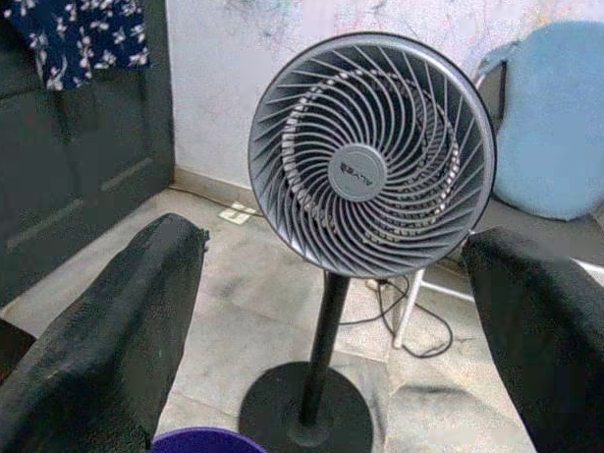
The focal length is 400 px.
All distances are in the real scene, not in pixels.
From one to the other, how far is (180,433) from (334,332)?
0.28 m

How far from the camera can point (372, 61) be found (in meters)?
0.38

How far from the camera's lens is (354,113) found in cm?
40.5

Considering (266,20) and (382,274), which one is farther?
(266,20)

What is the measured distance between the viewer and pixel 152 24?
1.13 meters

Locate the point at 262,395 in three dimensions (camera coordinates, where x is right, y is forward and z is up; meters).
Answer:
(-0.086, 0.879, -0.372)

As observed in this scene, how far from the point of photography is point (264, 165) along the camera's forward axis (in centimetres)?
44.5

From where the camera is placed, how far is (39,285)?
102.0cm

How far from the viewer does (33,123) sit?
0.89 metres

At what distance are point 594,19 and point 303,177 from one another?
913 millimetres

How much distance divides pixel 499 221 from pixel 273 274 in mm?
632

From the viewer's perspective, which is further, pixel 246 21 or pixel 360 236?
pixel 246 21

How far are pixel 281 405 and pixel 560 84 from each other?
0.96 metres

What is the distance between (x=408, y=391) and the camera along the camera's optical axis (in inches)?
37.10

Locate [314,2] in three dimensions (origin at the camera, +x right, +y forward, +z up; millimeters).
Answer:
(35, 1050, 602)

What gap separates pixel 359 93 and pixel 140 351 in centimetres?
37.1

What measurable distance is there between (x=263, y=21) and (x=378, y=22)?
0.32m

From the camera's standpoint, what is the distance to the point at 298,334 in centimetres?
103.4

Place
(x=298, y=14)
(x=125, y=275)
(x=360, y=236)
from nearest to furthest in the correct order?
(x=125, y=275) → (x=360, y=236) → (x=298, y=14)

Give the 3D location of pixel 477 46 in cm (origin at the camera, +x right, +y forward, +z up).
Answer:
(44.8, 99.4, 45.8)

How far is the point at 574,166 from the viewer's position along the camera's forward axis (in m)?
0.91

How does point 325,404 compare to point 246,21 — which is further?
point 246,21

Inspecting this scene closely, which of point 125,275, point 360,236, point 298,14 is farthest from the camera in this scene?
point 298,14
